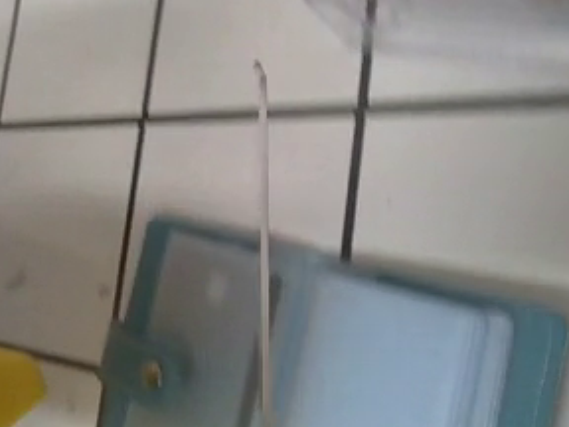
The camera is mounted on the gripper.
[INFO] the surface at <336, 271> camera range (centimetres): 23.9
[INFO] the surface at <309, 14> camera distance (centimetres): 27.1
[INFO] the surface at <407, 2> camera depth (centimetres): 24.3
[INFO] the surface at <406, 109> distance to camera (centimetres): 24.3
